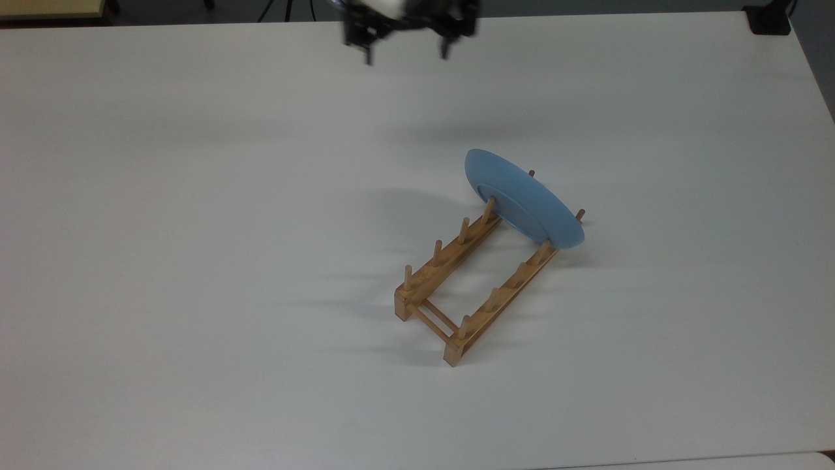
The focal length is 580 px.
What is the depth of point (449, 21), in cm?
67.1
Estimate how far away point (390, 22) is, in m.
0.623
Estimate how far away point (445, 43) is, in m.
0.681
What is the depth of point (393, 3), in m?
0.499
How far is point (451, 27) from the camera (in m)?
0.669
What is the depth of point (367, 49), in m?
0.669
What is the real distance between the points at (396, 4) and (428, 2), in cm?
7.9
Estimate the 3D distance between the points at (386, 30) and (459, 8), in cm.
8.3
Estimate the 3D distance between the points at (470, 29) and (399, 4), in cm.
17.5
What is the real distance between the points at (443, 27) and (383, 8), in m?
0.149
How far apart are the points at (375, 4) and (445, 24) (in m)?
0.159
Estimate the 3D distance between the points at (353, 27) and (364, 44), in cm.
3.2
